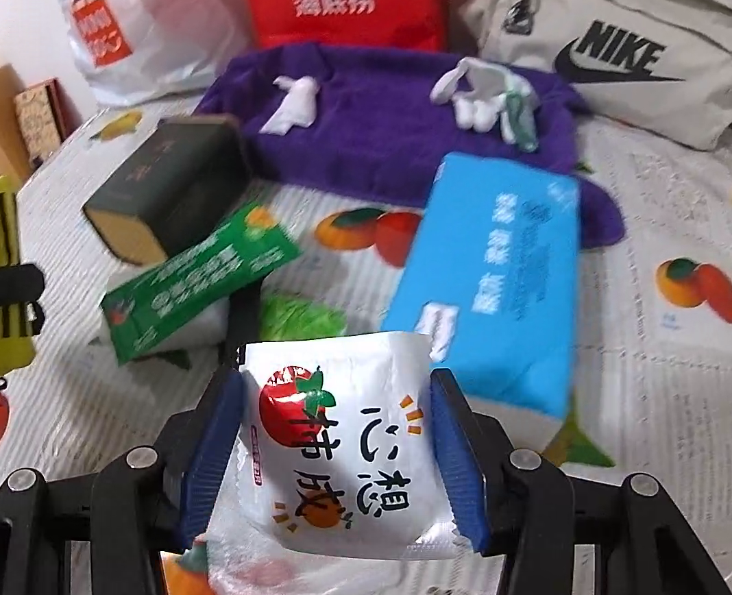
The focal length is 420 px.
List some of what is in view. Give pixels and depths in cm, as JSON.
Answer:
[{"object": "white packet", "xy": [345, 441], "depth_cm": 10.5}]

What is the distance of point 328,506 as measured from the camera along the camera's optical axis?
102mm

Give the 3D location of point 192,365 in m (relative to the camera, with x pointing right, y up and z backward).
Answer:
(-0.104, -0.043, -0.239)

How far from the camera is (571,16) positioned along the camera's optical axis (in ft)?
1.026

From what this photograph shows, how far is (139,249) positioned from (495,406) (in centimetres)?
25.3

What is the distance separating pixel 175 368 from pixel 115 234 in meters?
0.114

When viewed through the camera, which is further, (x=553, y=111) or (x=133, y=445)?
(x=553, y=111)

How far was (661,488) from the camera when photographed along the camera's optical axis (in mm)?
63

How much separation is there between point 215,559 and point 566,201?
0.252m

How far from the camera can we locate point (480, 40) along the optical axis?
414mm

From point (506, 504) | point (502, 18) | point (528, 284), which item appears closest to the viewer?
point (506, 504)

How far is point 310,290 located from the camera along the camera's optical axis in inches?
10.57

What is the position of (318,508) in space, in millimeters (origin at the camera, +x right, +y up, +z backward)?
(-12, -57, -102)

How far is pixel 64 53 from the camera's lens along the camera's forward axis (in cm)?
58.1

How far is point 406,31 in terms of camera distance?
0.394 m

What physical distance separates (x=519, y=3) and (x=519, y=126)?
0.164 metres

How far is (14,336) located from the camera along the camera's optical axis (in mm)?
151

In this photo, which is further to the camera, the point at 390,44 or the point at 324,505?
the point at 390,44
